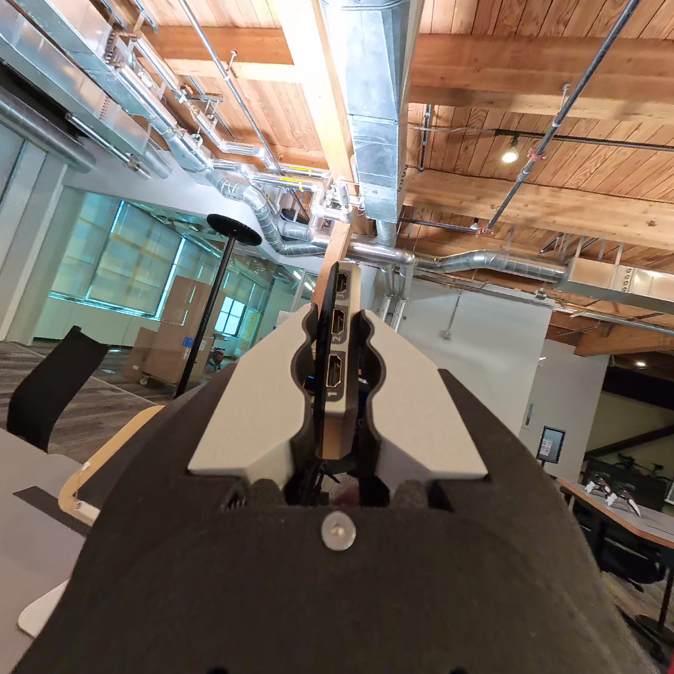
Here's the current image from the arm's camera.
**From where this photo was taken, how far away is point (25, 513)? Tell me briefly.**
Around 0.65 metres.

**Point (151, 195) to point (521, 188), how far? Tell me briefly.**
Looks like 4.45 metres.

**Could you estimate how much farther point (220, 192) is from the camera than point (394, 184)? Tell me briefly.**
By about 1.19 metres.

